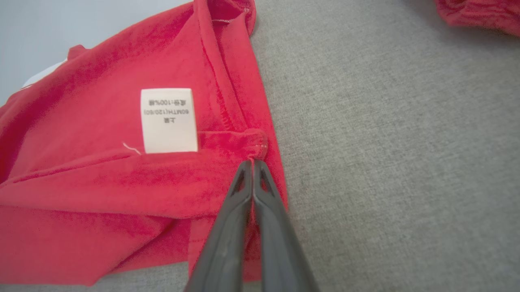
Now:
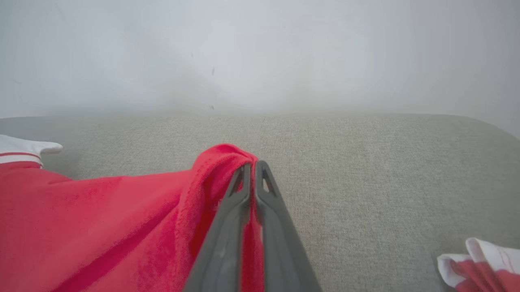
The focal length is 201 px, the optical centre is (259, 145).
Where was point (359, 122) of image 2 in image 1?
out of view
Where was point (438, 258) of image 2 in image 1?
out of view
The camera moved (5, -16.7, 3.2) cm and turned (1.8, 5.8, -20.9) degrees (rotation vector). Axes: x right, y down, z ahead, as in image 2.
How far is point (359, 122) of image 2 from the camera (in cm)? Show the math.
Match in image 1: out of view, so can't triangulate
Depth ≈ 23.0 cm
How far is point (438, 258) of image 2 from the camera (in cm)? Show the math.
Match in image 1: out of view, so can't triangulate
Depth ≈ 13.6 cm
